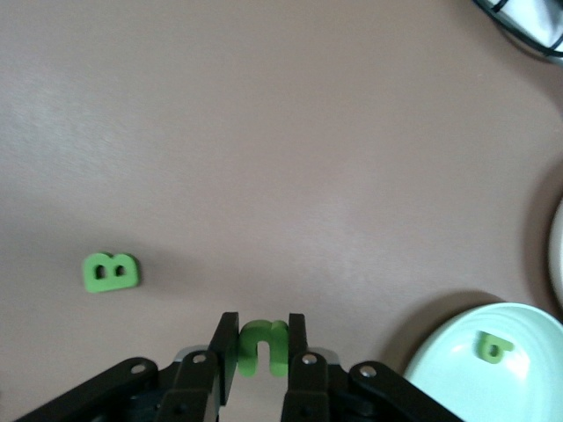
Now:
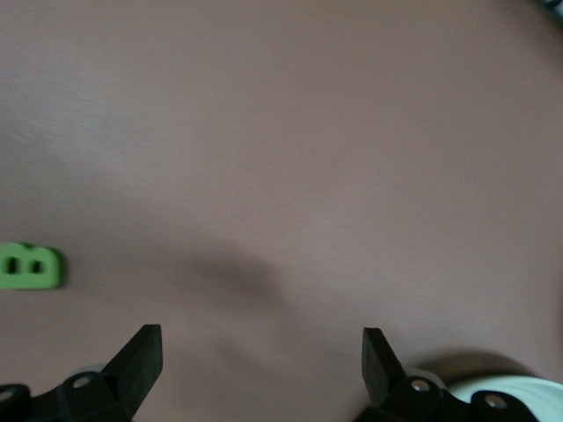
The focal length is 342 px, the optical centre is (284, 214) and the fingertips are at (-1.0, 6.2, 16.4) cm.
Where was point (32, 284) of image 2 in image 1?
[117, 285]
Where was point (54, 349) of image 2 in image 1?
[142, 336]
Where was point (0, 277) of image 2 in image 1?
[92, 282]
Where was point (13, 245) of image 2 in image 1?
[98, 255]
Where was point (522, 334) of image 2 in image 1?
[493, 272]
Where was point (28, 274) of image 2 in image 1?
[113, 278]
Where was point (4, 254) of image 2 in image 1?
[93, 263]
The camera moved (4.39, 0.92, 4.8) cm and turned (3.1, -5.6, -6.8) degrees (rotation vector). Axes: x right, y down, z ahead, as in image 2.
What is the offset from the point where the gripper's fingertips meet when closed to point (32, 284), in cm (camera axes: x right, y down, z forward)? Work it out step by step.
In image 1: (117, 285)
Lens distortion: small
With the camera's turn undone = (117, 285) rotated by (-3.1, 5.6, 6.8) degrees = (147, 283)
Disparity in x = 147 − 32 = 115 px
Pixels from centre = 147 − 284 = -137 px
Depth = (focal length × move right − pixels from centre × move ahead) / disparity = (342 × 4.39 − (-137) × 4.8) / 115 = (1501.38 − (-657.6)) / 115 = 2158.98 / 115 = 18.8 cm
Right of the camera ≈ -14.0 cm
Down from the camera ≈ 3.9 cm
From the fingertips = (right, down, depth) − fingertips = (-14.0, 3.9, 18.8) − (-1.0, 6.2, 16.4) = (-13.0, -2.3, 2.4) cm
Between the fingers? no
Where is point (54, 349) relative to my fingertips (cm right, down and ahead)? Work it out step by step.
In image 1: (142, 336)
Lens distortion: small
With the camera's turn undone = (142, 336) rotated by (-3.1, 5.6, 6.8) degrees = (163, 337)
Disparity in x = 163 − 54 = 109 px
Pixels from centre = 163 − 284 = -121 px
Depth = (focal length × move right − pixels from centre × move ahead) / disparity = (342 × 4.39 − (-121) × 4.8) / 109 = (1501.38 − (-580.8)) / 109 = 2082.18 / 109 = 19.1 cm
Right of the camera ≈ -13.0 cm
Down from the camera ≈ 7.6 cm
From the fingertips = (right, down, depth) − fingertips = (-13.0, 7.6, 19.1) − (-1.0, 6.2, 16.4) = (-12.0, 1.4, 2.7) cm
Between the fingers? no
